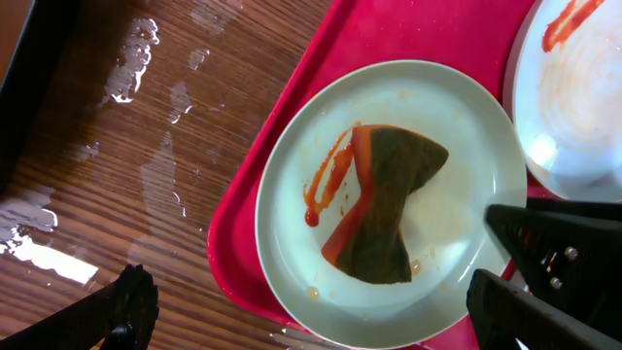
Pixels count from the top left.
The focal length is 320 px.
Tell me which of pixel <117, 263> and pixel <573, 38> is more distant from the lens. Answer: Pixel <573, 38>
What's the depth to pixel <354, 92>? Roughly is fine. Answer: 19 cm
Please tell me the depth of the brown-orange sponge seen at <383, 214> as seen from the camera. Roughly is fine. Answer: 18 cm
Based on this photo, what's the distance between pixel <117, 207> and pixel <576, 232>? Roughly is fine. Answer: 25 cm
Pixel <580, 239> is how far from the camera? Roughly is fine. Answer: 16 cm
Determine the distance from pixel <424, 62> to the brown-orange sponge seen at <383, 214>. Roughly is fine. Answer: 9 cm
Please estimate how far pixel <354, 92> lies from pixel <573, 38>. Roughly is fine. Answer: 16 cm
